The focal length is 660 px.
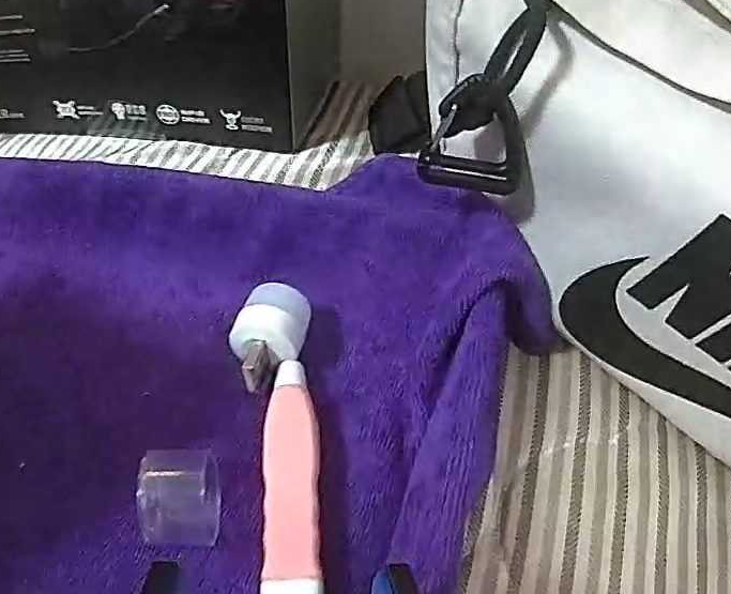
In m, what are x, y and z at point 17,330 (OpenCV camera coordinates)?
(-0.133, 0.009, 0.228)

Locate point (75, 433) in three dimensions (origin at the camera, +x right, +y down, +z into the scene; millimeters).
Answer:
(-94, 43, 196)

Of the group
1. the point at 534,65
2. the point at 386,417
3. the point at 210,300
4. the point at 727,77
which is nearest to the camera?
the point at 727,77

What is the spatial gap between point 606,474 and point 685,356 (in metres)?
0.048

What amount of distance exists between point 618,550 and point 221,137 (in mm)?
262

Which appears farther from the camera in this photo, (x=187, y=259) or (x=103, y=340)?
(x=187, y=259)

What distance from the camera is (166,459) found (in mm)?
168

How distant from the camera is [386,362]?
0.723ft

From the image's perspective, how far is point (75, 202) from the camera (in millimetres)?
251

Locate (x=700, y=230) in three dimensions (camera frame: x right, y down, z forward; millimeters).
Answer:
(91, -21, 162)

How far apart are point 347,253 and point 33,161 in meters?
0.141

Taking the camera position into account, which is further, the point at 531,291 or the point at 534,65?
the point at 531,291

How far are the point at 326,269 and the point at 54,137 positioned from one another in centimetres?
20.9

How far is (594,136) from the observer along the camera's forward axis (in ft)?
0.575

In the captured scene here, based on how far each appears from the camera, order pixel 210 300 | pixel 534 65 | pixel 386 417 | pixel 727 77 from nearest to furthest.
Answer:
1. pixel 727 77
2. pixel 534 65
3. pixel 386 417
4. pixel 210 300

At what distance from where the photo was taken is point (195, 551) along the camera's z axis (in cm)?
17.1

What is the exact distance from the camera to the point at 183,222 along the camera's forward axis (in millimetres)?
244

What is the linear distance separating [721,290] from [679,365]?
3.3cm

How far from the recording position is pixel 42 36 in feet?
0.966

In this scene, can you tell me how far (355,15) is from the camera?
1.173 ft

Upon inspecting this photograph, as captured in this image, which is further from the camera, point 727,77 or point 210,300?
point 210,300

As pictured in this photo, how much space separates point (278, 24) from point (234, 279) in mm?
122

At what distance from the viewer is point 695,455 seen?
0.688ft
